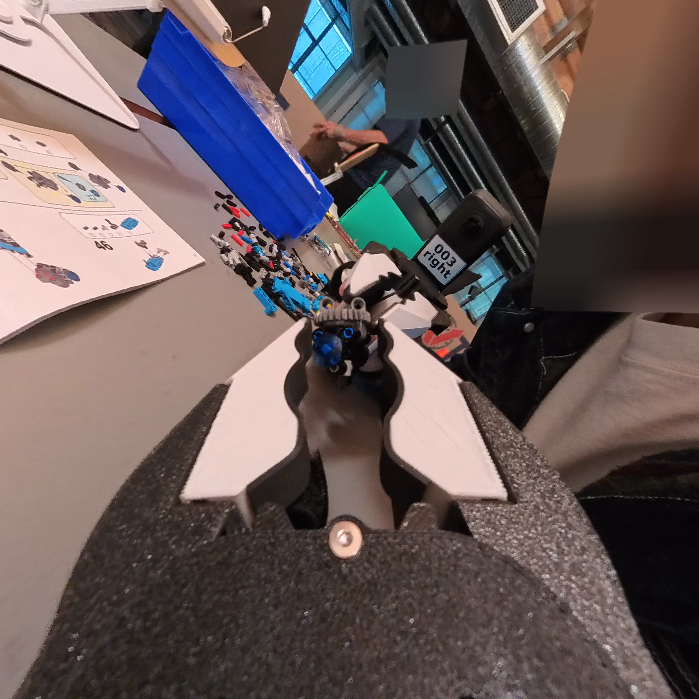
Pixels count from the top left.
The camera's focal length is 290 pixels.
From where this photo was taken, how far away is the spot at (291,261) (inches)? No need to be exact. Somewhere near 18 inches.
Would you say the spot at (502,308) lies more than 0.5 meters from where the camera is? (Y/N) N
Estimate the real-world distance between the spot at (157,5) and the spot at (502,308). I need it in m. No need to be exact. Approximately 0.42 meters.
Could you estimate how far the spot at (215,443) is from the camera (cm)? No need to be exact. It's about 7 centimeters away.
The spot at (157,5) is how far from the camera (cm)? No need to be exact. 26 centimeters from the camera.
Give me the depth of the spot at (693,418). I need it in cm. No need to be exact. Estimated at 17 centimeters.
